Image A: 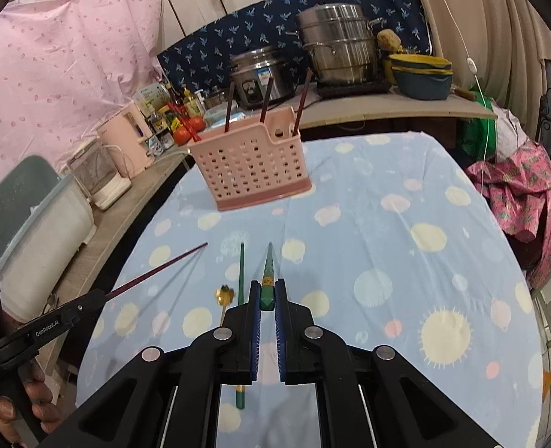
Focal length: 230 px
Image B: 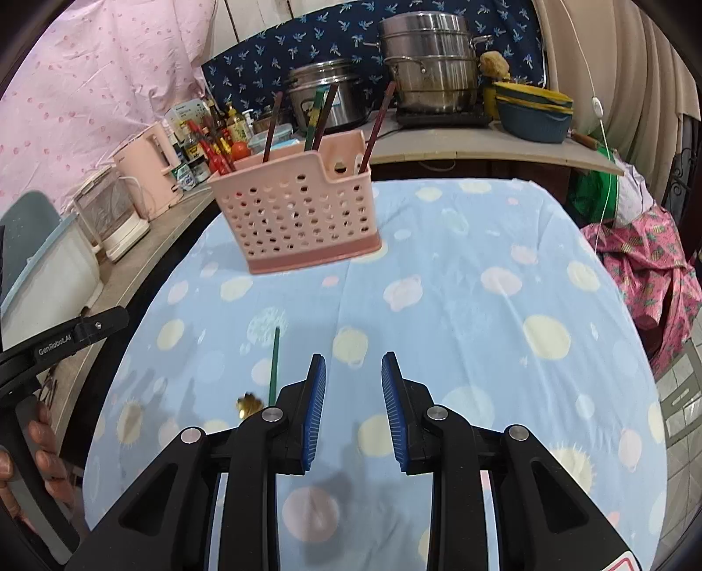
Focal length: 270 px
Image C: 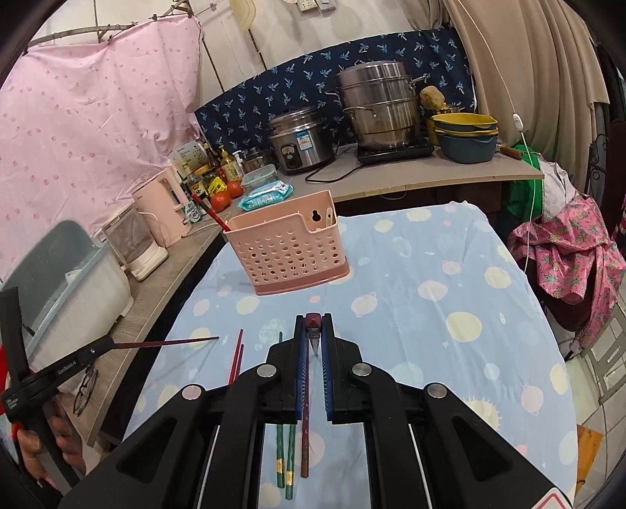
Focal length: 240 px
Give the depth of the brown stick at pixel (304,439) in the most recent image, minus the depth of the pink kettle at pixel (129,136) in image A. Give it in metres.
-0.417
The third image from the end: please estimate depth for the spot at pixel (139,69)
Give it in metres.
0.877
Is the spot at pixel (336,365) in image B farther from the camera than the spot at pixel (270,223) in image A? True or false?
False.
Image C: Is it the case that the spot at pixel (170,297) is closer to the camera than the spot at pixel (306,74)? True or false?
True.
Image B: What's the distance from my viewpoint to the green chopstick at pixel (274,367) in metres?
0.252
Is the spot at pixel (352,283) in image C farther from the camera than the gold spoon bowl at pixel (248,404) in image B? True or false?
True.
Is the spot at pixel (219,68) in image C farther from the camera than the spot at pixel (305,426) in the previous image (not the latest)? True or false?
True.
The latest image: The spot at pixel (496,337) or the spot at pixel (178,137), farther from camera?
spot at pixel (178,137)
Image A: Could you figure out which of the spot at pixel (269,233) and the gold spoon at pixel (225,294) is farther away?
spot at pixel (269,233)
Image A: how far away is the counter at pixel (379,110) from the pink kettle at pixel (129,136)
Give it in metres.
0.815
